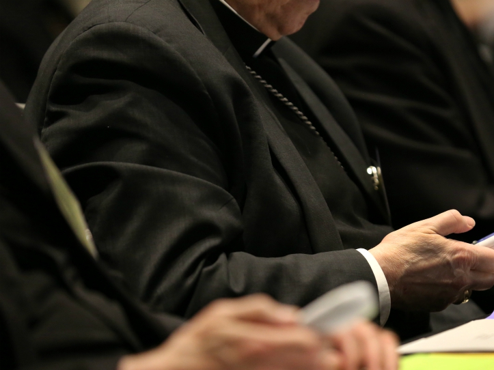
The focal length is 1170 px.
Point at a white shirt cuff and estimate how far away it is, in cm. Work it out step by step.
Location: (380, 286)
Endpoints: (365, 249), (386, 322)
Size in the image = √((386 − 365)² + (322 − 249)²) = 76 px
True size ≈ 9.4 cm
Depth = focal length × true size / size in the image = 1170 × 9.4 / 76 = 144.7 cm
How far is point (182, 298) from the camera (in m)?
1.321
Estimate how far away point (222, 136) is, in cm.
143.8
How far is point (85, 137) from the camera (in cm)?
136.1
